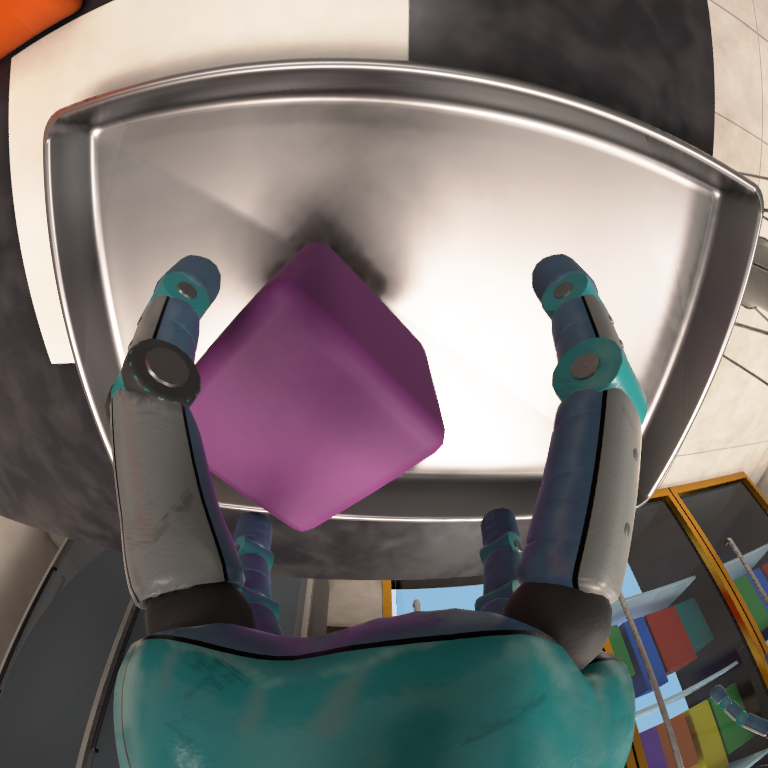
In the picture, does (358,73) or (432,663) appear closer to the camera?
(432,663)

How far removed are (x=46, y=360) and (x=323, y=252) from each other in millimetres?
294

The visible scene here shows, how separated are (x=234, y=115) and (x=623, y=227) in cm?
24.5

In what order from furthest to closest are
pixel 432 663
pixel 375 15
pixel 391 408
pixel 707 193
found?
pixel 707 193
pixel 375 15
pixel 391 408
pixel 432 663

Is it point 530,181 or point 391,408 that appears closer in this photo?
point 391,408

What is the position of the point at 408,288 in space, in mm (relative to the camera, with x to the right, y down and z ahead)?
(14, -57, 221)

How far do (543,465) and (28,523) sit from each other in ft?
2.304

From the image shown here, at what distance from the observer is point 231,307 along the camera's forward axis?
22.4 centimetres

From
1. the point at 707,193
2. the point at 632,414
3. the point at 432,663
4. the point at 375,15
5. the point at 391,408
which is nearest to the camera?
the point at 432,663

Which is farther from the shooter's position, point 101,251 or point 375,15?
point 101,251

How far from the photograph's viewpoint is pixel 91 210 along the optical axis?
0.179 m

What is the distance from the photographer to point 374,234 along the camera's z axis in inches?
8.04

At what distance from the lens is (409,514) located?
0.263 metres

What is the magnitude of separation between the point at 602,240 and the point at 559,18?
0.149m

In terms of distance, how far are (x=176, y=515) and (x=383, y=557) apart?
1.193 ft

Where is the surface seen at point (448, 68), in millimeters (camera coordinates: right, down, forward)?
(28, -138, 125)

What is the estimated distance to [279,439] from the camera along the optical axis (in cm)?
12.2

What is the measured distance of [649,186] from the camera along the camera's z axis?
18.2 centimetres

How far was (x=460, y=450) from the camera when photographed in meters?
0.284

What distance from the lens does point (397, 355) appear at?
0.448 feet

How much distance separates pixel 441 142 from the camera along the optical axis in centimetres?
17.7

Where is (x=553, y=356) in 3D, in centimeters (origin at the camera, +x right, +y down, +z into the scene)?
(11.7, -1.9, 24.5)

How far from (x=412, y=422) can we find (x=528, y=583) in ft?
0.256
